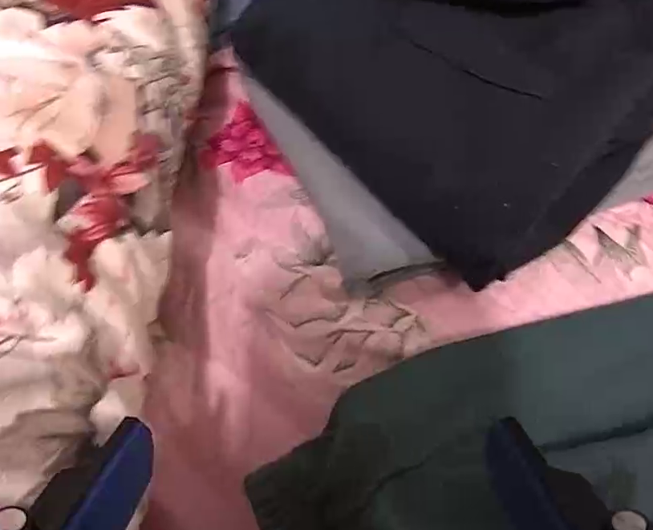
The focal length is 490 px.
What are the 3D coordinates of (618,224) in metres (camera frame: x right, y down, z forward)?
(0.125, -0.019, 0.185)

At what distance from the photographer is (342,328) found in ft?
0.579

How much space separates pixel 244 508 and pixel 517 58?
0.619 feet

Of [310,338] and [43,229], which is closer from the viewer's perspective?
[43,229]

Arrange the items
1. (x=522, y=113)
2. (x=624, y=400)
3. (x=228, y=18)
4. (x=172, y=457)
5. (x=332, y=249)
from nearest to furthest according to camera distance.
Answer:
(x=624, y=400)
(x=522, y=113)
(x=172, y=457)
(x=332, y=249)
(x=228, y=18)

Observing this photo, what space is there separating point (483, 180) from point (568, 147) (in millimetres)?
32

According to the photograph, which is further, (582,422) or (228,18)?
(228,18)

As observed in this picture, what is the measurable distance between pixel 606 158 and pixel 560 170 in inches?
1.49

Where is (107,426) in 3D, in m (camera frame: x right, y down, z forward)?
(-0.053, 0.039, 0.107)

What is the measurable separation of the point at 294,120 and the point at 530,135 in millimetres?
105

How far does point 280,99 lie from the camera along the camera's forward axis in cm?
21.6

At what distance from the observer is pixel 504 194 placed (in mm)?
147

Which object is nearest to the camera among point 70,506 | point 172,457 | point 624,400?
point 70,506

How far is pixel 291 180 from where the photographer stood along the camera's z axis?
22.6 cm

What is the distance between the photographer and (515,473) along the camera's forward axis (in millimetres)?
92

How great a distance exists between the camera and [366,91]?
173 millimetres

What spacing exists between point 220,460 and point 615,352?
14.5cm

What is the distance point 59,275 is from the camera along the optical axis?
10.8 centimetres

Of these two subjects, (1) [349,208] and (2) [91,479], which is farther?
(1) [349,208]

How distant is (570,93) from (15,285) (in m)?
0.178

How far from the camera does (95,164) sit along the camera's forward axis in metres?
0.130

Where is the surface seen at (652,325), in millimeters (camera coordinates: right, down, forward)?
(117, 20, 148)

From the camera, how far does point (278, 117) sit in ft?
0.720
